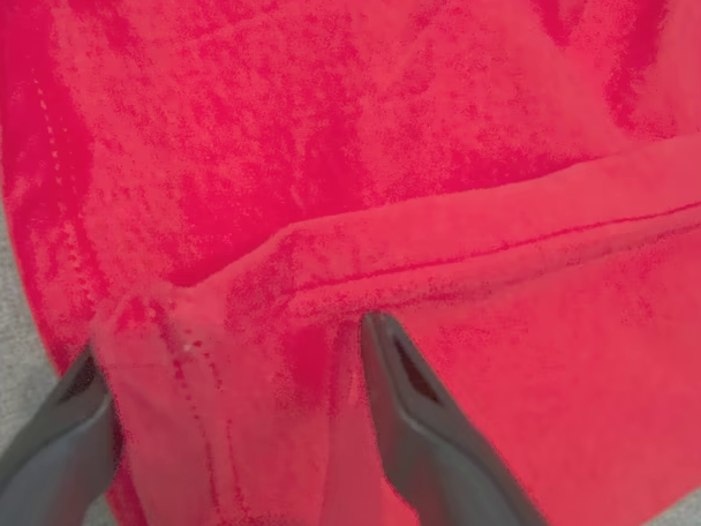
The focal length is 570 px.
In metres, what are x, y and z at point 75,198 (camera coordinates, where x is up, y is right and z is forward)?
(0.014, -0.057, 0.110)

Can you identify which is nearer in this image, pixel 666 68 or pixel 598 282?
pixel 598 282

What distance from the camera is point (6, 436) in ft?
0.332

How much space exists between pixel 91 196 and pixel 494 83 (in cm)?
9.8

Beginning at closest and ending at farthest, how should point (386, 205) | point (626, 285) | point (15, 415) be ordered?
point (15, 415), point (386, 205), point (626, 285)

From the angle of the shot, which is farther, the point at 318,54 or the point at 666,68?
the point at 666,68

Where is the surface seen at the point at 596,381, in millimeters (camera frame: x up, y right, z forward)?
(-29, 58, 147)

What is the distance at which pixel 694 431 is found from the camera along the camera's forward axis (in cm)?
15.8

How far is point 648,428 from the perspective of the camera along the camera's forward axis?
0.499ft

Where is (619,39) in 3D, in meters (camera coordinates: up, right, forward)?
(0.059, 0.070, 0.167)

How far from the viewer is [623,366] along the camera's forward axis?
0.491ft

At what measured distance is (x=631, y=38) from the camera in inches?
6.63

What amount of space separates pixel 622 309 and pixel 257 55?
10.6 centimetres

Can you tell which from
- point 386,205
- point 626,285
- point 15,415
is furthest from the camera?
point 626,285

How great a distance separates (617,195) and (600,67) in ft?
0.126

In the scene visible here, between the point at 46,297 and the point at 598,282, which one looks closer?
the point at 46,297

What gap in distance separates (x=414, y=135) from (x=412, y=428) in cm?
7.8

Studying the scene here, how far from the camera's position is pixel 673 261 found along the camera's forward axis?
0.157 m

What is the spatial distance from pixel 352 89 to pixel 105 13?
0.189ft

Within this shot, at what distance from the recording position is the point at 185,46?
0.123 meters

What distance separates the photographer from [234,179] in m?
0.123

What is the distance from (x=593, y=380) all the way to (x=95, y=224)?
4.80 inches

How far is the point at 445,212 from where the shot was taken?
0.429 feet
